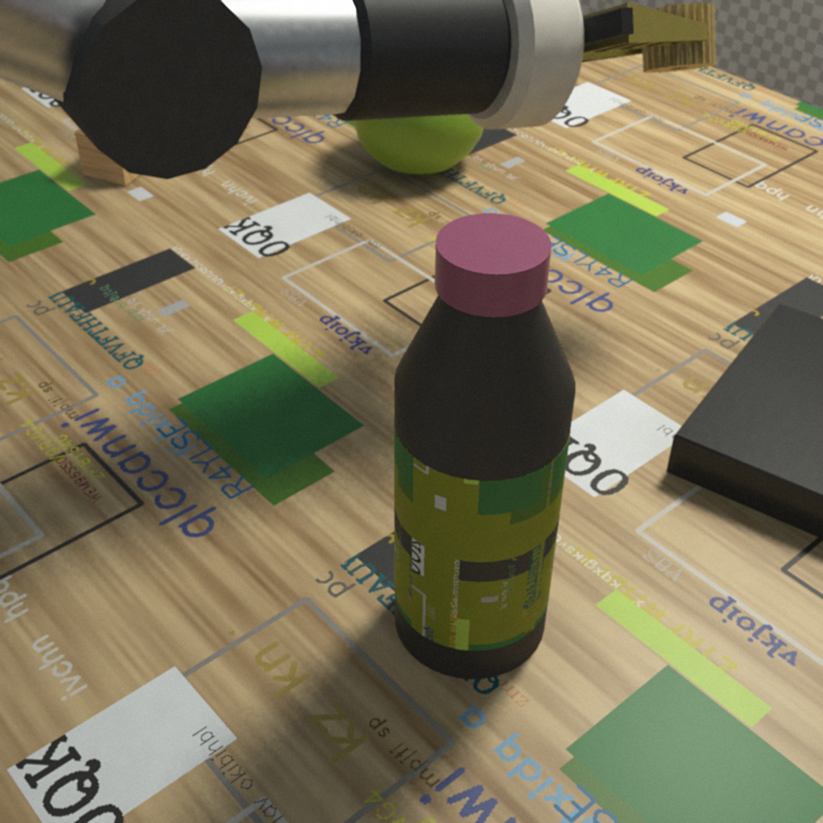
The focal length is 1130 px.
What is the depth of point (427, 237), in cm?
57.9
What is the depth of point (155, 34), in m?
0.333
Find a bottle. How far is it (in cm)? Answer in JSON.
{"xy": [480, 453], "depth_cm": 30.5}
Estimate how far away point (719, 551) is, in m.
0.413
